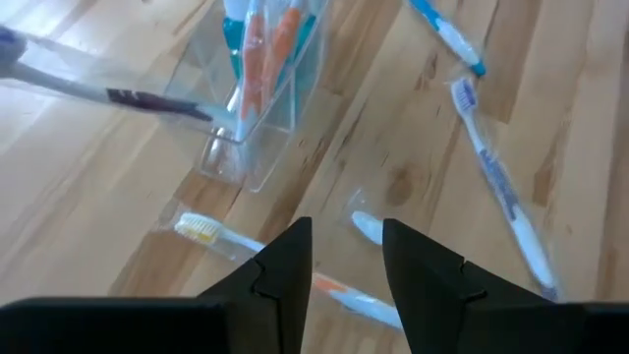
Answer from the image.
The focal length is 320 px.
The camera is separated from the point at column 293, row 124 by 25.3 cm.
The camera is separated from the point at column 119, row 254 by 21.8 cm.
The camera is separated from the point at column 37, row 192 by 23.1 cm.
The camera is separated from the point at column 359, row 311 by 21.1 cm.
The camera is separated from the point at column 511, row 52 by 30.7 cm.
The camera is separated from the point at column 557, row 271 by 23.0 cm.
